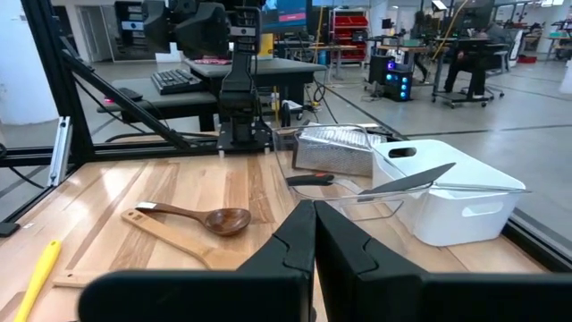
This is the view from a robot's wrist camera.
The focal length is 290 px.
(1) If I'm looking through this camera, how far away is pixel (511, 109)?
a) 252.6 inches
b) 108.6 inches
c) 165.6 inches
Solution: c) 165.6 inches
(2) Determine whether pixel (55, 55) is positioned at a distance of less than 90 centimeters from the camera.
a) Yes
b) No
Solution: a) Yes
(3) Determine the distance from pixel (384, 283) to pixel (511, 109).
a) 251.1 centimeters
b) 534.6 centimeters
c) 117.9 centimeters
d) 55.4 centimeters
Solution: b) 534.6 centimeters
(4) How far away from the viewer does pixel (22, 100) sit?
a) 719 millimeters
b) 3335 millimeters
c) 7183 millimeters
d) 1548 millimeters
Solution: b) 3335 millimeters
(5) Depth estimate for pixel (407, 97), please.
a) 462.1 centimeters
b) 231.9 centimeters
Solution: a) 462.1 centimeters
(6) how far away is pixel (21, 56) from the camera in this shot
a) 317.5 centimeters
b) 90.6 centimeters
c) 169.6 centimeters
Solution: a) 317.5 centimeters
